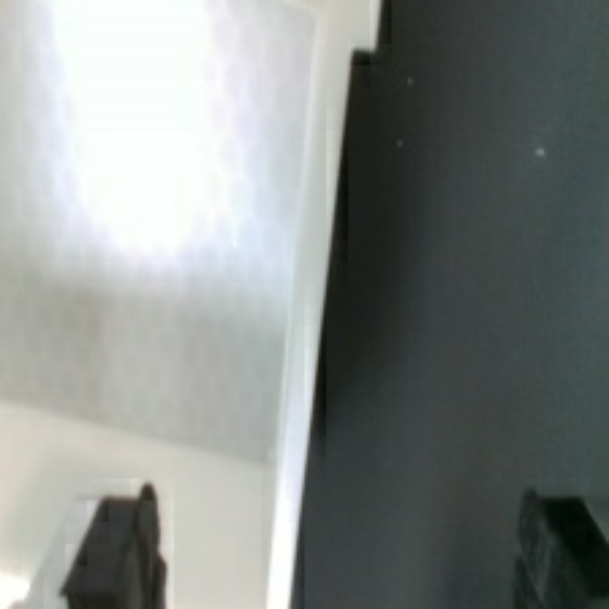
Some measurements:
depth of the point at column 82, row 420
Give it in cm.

12.9

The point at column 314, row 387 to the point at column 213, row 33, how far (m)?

0.063

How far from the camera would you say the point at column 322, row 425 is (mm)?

134

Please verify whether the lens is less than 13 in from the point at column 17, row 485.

Yes.

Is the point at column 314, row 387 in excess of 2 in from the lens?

Yes.

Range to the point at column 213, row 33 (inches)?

4.4

